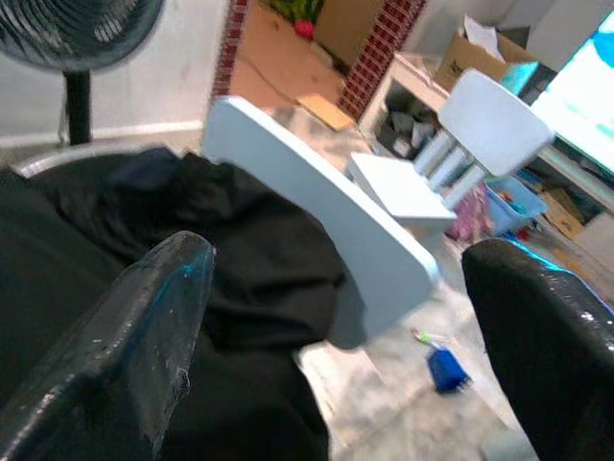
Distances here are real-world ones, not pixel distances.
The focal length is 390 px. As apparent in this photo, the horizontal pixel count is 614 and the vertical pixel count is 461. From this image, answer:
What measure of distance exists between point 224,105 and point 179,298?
0.50 meters

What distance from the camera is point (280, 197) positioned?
448 mm

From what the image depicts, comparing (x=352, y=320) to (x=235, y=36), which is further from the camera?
(x=235, y=36)

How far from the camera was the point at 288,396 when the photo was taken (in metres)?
0.34

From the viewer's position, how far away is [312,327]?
1.149ft

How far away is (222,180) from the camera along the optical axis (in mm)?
448

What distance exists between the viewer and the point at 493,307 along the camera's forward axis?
0.09 meters

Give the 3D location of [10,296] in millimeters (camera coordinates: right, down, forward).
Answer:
(-213, 50, 271)

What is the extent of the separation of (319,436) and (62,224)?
1.070ft

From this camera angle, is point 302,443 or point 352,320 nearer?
point 302,443

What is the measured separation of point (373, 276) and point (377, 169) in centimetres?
86.6

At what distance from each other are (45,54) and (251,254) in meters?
0.41

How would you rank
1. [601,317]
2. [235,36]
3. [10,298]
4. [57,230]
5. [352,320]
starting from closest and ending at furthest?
[601,317]
[10,298]
[57,230]
[352,320]
[235,36]

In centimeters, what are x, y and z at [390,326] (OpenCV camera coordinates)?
(10.2, 12.5, 48.0)

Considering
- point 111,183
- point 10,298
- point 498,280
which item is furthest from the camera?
point 111,183

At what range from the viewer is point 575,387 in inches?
2.48

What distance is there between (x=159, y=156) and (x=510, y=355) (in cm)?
46.5

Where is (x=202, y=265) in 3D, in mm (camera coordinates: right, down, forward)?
(-25, 9, 91)

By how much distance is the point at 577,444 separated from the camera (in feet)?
0.21

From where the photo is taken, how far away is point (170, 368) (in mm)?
74

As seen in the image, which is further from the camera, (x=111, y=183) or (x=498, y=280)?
(x=111, y=183)

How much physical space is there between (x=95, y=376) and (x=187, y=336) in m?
0.03

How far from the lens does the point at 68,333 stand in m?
0.06
